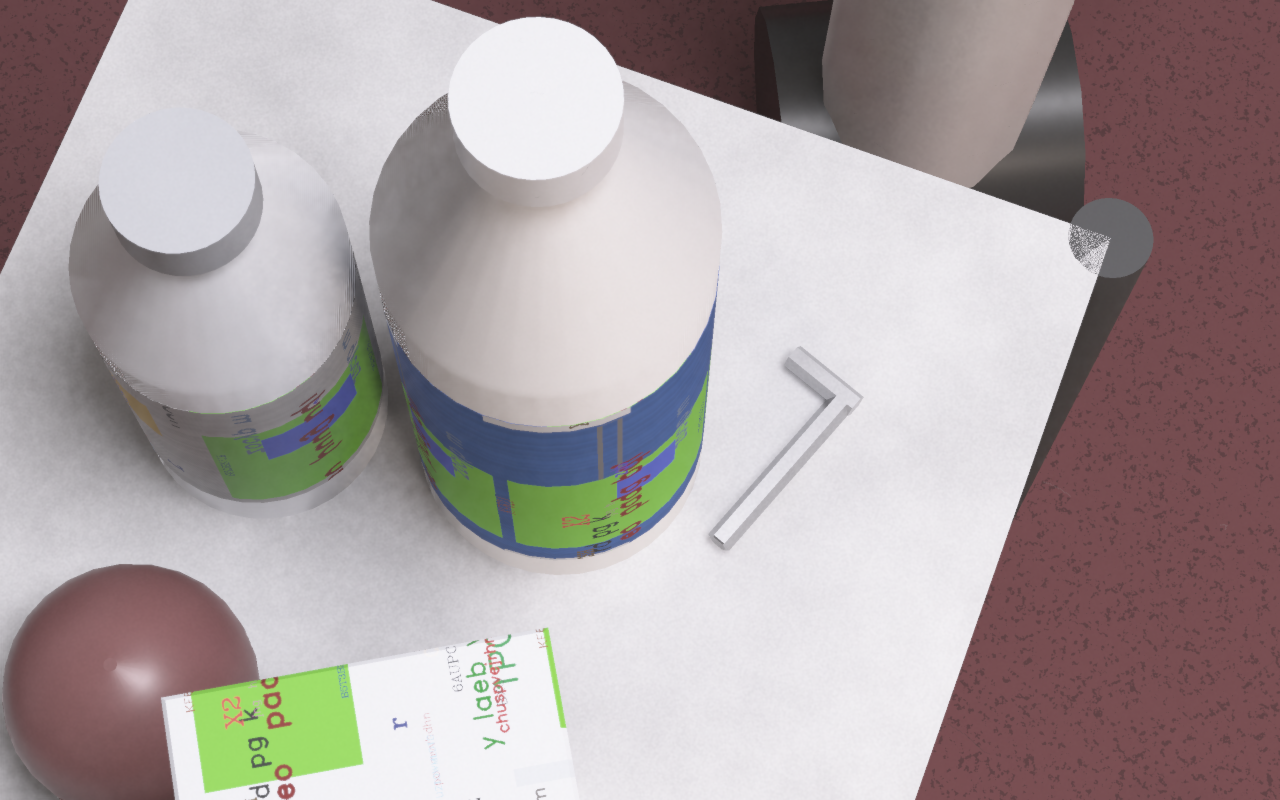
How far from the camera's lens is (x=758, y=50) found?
1115mm

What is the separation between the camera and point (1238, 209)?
1.223 metres

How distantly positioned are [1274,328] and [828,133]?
260mm

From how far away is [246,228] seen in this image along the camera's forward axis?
0.557 meters

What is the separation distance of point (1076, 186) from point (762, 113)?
132 mm

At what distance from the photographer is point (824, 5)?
1.088m

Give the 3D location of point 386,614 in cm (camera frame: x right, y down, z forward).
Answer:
(-6.0, 5.1, 67.9)

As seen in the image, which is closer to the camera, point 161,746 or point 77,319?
point 161,746

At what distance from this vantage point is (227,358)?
22.89 inches

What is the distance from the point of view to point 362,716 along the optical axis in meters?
0.501

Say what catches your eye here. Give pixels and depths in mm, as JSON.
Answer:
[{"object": "ball", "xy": [115, 677], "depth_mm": 616}, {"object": "hex key", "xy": [794, 449], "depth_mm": 685}]

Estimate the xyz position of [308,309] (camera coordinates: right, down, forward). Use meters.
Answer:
(-0.067, -0.018, 0.586)

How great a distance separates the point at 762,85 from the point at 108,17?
0.310 m

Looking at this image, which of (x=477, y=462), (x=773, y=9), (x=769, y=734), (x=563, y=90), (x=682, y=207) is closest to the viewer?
(x=563, y=90)

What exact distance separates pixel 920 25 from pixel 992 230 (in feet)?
0.718

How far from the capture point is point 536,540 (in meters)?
0.651

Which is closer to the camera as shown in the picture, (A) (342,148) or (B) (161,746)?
(B) (161,746)

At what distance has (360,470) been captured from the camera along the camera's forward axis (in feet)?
2.253
